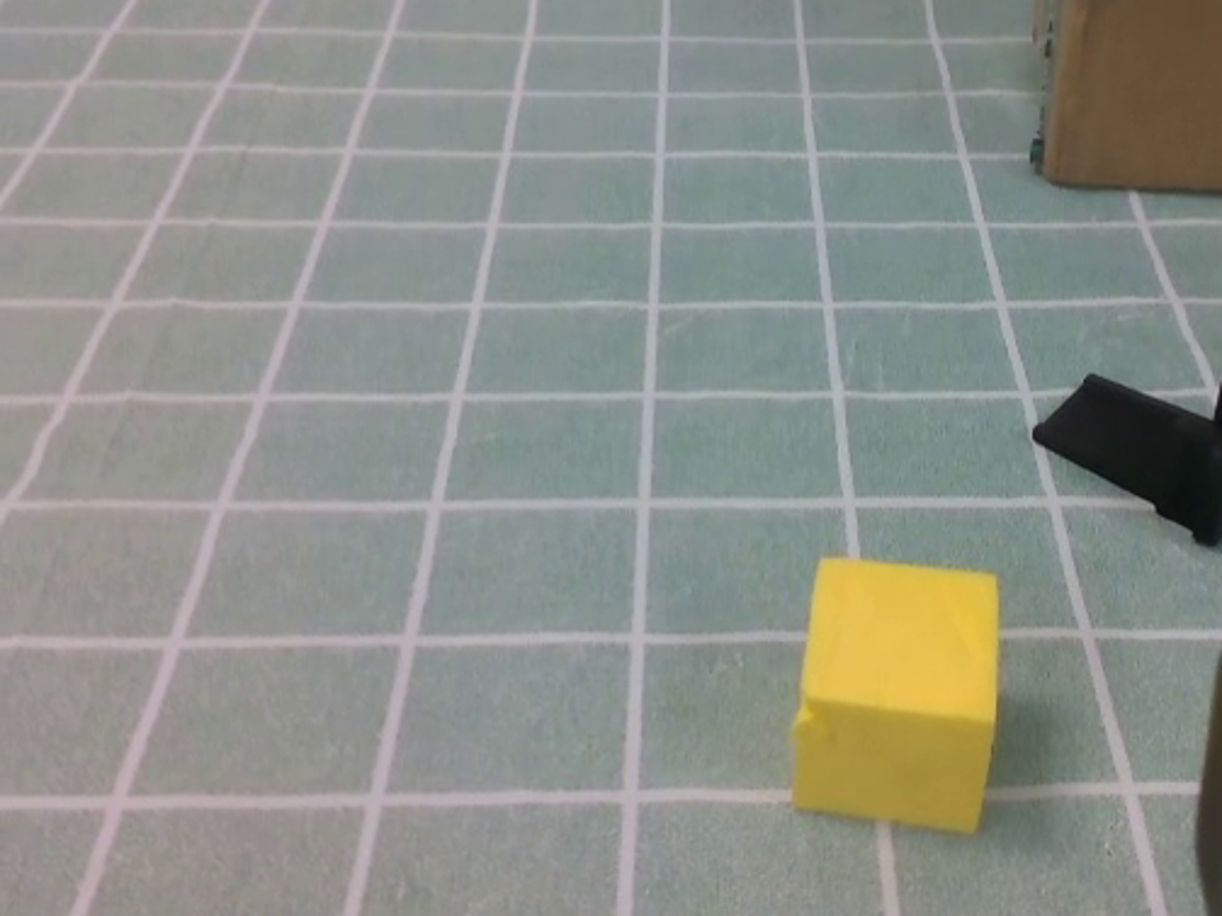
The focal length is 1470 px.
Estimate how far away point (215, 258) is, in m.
0.418
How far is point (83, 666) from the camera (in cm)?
30.7
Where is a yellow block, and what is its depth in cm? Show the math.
Pixel: (900, 691)
Edges: (882, 819), (918, 567)
Size in pixels = √((918 − 882)² + (819 − 567)²) = 255 px
Actual size ≈ 4.7 cm
Distance from the camera = focal length × actual size ÷ size in pixels = 1470 × 4.7 ÷ 255 = 27.1 cm
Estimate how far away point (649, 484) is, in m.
0.349
